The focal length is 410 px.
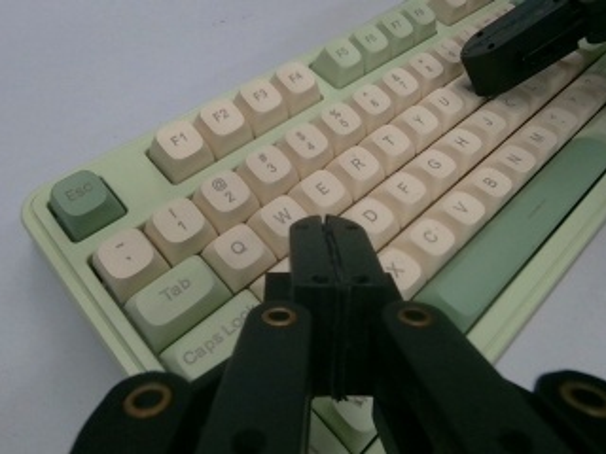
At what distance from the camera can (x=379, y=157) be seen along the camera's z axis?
0.16 meters

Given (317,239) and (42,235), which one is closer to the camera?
(317,239)

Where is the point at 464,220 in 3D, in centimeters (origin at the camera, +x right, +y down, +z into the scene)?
(5.6, -0.2, 14.7)

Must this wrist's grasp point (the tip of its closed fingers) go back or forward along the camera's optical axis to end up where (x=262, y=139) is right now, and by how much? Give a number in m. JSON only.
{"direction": "forward", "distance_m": 0.046}

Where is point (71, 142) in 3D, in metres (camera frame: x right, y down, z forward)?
(-0.111, -0.040, 0.190)

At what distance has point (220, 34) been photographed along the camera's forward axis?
0.816 ft

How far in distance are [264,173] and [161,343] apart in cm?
6.5

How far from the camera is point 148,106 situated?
20.8 centimetres

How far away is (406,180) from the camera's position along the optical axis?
154 millimetres

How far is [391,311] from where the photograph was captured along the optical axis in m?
0.07

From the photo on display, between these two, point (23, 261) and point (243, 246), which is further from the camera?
point (23, 261)

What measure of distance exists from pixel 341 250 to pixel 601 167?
5.79 inches

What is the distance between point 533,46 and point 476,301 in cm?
11.1

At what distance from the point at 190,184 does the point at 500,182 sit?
116mm

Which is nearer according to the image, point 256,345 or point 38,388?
point 256,345

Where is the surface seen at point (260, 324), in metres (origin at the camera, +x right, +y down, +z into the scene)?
(-0.007, 0.016, 0.066)

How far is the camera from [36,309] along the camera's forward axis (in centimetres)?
14.3

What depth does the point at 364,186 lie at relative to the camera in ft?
0.50

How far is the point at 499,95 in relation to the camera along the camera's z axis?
190 mm

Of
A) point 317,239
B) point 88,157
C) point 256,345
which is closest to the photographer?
point 256,345

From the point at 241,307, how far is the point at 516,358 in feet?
0.34

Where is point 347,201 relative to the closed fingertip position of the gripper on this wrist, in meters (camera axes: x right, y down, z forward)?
(0.012, -0.017, 0.035)

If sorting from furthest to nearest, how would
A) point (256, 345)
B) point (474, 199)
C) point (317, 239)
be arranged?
point (474, 199), point (317, 239), point (256, 345)

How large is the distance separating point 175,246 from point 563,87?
0.652ft

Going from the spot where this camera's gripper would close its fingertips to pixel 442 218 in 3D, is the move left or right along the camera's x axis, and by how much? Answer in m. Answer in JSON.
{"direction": "right", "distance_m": 0.045}

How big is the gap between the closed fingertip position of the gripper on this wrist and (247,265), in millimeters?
25

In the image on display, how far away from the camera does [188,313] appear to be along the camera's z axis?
0.12 m
